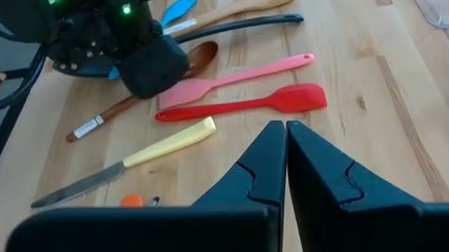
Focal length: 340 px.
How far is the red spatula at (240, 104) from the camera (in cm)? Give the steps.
Actual size ≈ 20.8 cm
Edge pixels: (155, 115), (325, 94)
Size in pixels = √((325 − 155)² + (115 − 94)²) = 171 px
Depth = focal length × actual size ÷ size in pixels = 340 × 20.8 ÷ 171 = 41.4 cm
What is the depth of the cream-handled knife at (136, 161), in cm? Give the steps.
Actual size ≈ 20.5 cm
Edge pixels: (41, 207), (213, 124)
Size in pixels = √((213 − 41)² + (207 − 124)²) = 191 px
Depth = focal length × actual size ÷ size in pixels = 340 × 20.5 ÷ 191 = 36.5 cm
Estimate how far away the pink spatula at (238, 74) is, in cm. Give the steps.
Actual size ≈ 19.3 cm
Edge pixels: (158, 100), (300, 54)
Size in pixels = √((300 − 158)² + (100 − 54)²) = 149 px
Depth = focal length × actual size ÷ size in pixels = 340 × 19.3 ÷ 149 = 44.0 cm
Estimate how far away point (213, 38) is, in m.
0.496
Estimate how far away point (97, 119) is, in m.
0.421
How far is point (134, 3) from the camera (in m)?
0.328
